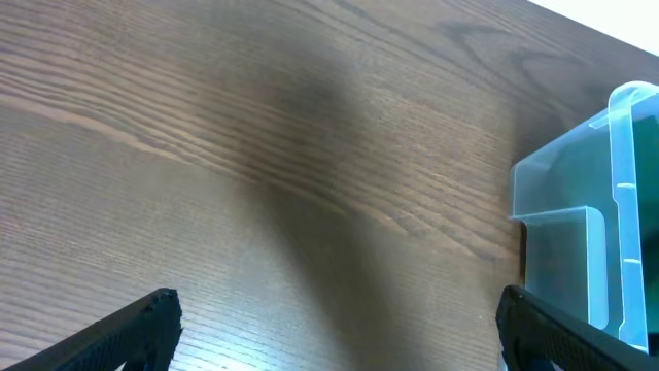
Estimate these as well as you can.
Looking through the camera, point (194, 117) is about thirty-one centimetres away.
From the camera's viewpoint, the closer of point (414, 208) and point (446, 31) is point (414, 208).
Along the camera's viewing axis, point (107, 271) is twenty-seven centimetres out.
